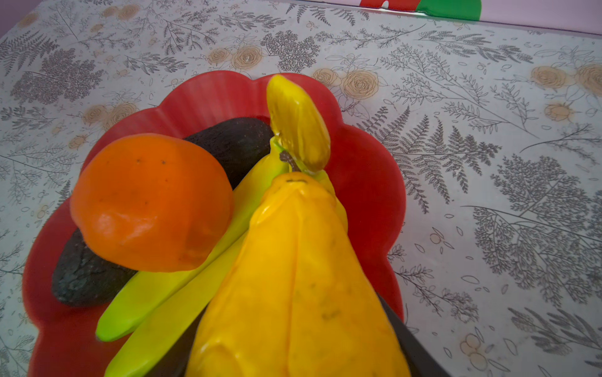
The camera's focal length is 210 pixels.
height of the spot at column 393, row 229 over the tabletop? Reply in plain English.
It's 0.051 meters up.
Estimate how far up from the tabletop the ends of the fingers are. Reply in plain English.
The drop is 0.073 meters.
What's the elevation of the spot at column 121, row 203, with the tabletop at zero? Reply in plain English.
Its height is 0.101 meters.
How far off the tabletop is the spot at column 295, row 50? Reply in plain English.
It's 0.000 meters up.
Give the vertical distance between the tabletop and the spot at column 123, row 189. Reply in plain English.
Its height is 0.102 meters.
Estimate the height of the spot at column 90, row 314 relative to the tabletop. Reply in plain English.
It's 0.038 meters up.
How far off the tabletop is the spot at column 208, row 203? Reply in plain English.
It's 0.081 meters up.
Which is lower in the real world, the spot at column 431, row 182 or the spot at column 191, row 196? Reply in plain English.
It's the spot at column 431, row 182.
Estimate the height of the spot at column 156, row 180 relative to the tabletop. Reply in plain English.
It's 0.099 meters up.
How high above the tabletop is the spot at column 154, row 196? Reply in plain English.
It's 0.098 meters up.
